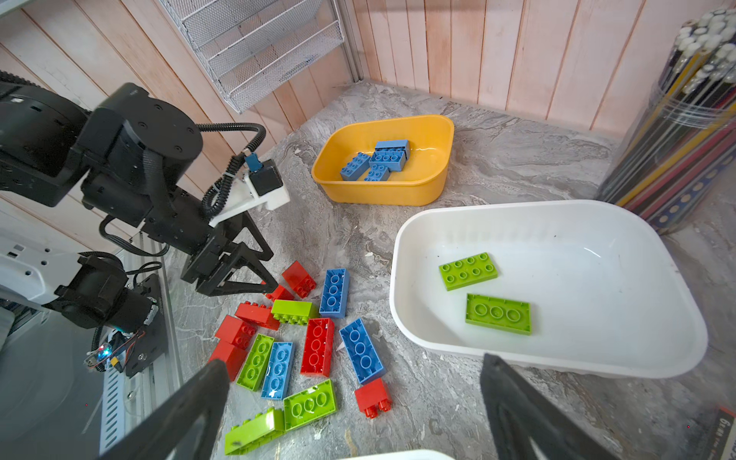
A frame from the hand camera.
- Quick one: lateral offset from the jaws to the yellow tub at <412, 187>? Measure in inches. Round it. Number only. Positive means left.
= -4
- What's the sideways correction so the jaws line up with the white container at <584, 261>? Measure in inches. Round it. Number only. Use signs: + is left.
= -11
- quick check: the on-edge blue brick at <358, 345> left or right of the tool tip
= right
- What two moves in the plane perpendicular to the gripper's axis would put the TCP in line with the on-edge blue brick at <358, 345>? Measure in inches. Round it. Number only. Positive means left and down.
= -1, 7
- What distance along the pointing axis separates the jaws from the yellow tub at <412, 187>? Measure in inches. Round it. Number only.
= 12
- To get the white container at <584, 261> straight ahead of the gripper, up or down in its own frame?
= down
